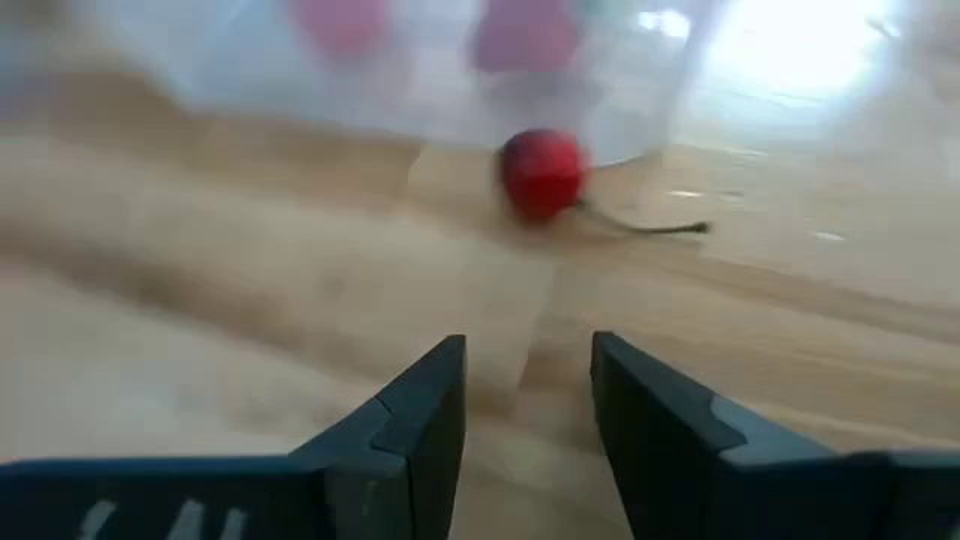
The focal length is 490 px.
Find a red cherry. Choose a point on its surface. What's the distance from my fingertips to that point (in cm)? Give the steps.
Where the fingertips would meet: pixel (535, 355), depth ≈ 10.9 cm
Red cherry: pixel (542, 170), depth ≈ 12.7 cm
Ahead = object depth − fingertip depth = 12.7 − 10.9 = 1.8 cm
Right of the fingertips ≈ 0.4 cm
Down from the fingertips ≈ -4.5 cm
Distance = √(ahead² + right² + down²) = √(1.8² + 0.4² + (-4.5)²) = 4.9 cm
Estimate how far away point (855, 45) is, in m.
0.15
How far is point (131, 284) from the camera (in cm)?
15.0
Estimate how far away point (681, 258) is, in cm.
12.7
